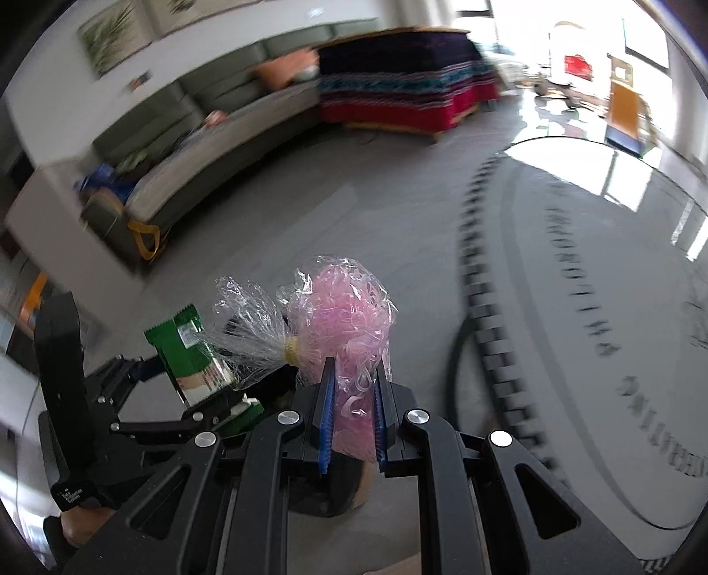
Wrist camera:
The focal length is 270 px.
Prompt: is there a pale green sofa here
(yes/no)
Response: Yes

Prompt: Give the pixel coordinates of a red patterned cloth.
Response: <398, 89>

